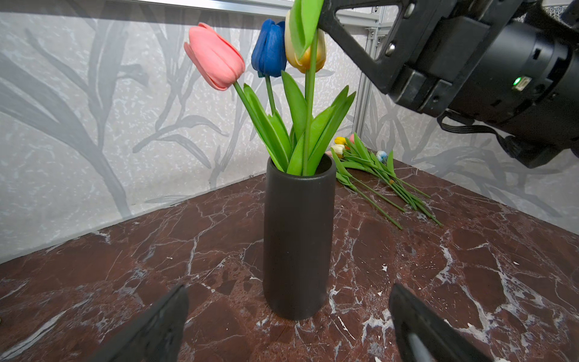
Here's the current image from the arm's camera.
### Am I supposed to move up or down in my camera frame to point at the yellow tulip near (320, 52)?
up

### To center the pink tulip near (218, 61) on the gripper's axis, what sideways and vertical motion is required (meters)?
left 0.053; up 0.095

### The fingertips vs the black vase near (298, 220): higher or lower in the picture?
lower

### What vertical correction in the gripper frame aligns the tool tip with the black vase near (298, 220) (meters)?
down 0.039

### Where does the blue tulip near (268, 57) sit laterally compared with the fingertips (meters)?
left 0.015

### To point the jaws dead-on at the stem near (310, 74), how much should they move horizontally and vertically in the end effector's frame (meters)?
right 0.021; up 0.086

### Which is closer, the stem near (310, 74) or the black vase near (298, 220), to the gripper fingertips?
black vase

